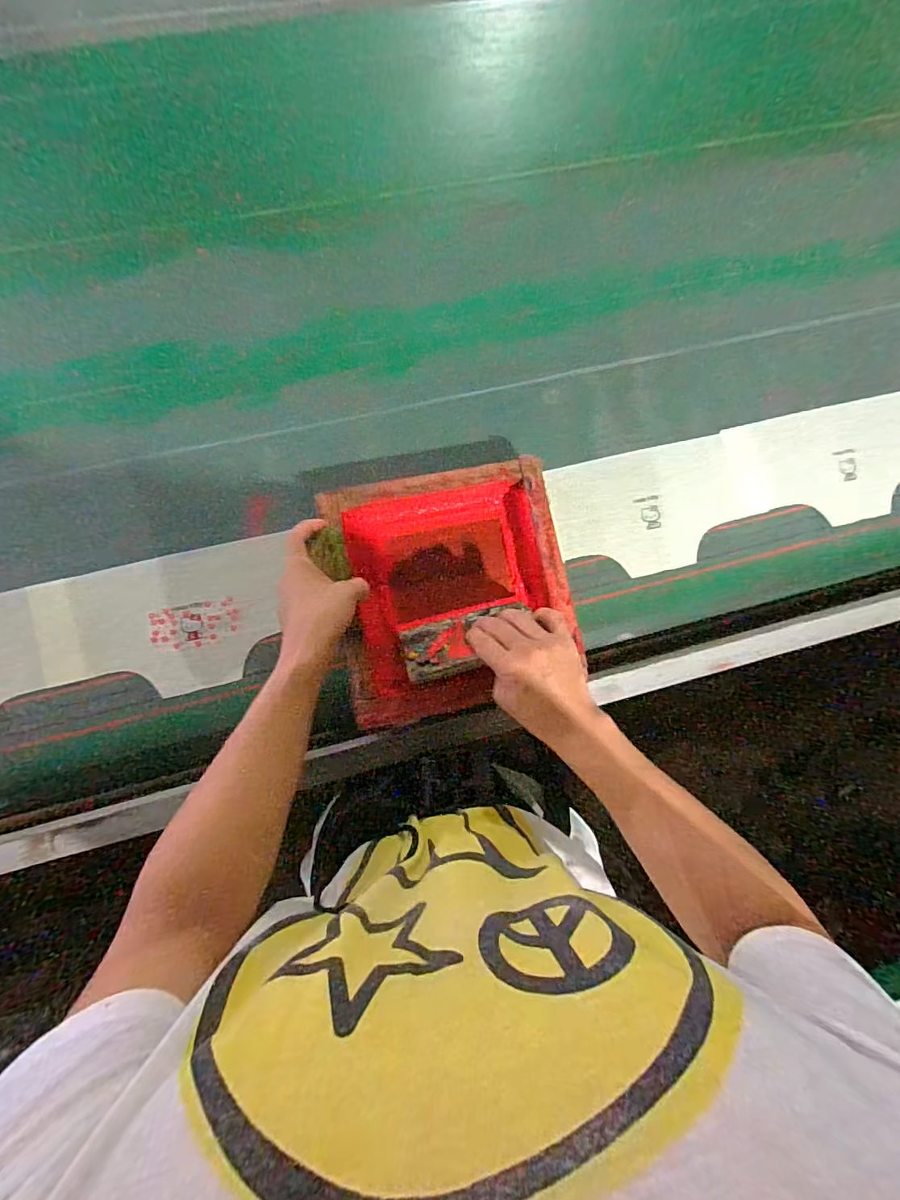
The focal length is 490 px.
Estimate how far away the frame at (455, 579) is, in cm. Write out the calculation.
Endpoints: (427, 474), (471, 709)
True span ≈ 26.8 cm
Span in the image = √((471 − 427)² + (709 − 474)²) = 239 px
Depth = focal length × true span ÷ span in the image = 490 × 26.8 ÷ 239 = 54.9 cm
